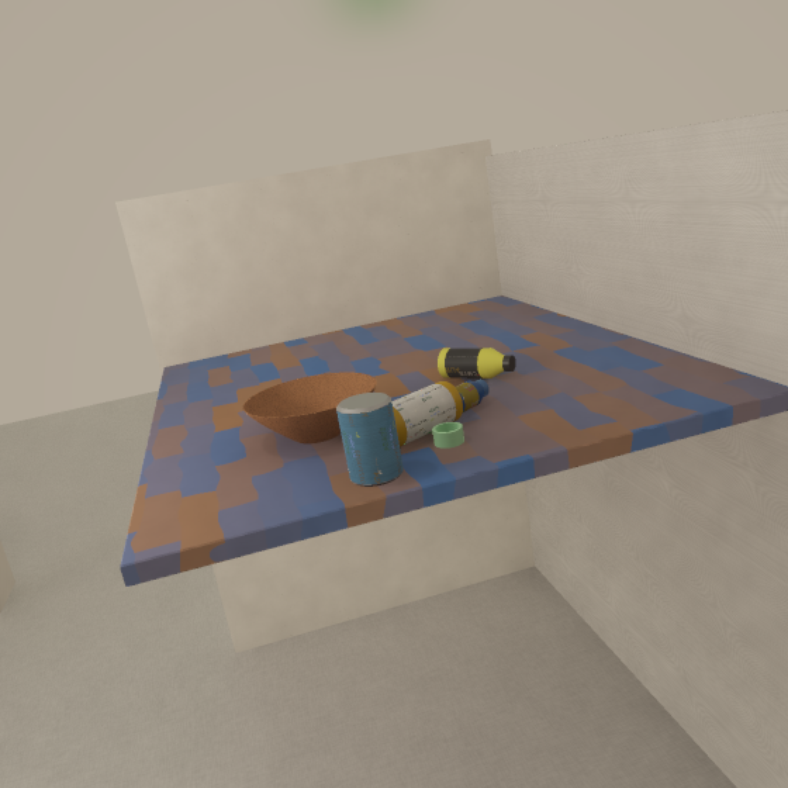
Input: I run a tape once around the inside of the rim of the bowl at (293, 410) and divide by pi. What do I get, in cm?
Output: About 21.6 centimeters
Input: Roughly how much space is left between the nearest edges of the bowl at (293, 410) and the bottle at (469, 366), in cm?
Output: About 18.3 centimeters
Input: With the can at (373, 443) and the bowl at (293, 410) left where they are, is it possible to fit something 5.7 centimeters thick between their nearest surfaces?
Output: Yes
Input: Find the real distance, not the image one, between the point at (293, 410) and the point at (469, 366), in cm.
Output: About 32.9 centimeters
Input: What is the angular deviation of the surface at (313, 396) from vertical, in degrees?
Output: About 45°
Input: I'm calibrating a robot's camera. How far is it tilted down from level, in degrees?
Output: About 17°
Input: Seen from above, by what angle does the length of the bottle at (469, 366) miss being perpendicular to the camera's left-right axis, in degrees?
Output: About 55°
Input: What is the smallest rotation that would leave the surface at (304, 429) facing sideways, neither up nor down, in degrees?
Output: About 45°
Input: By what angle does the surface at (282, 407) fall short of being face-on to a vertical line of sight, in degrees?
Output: About 45°
